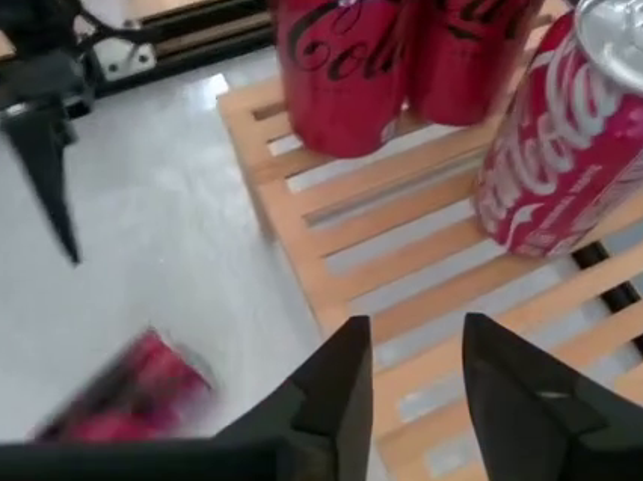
> The canned beverage at column 633, row 65 — left of the gripper or not?
no
> Along the gripper's pointing direction, would the red can at column 340, row 27 lie beyond a 48 mm advance?
yes
> Is the red can at column 340, row 27 leftward or rightward of the gripper?
I'm going with left.
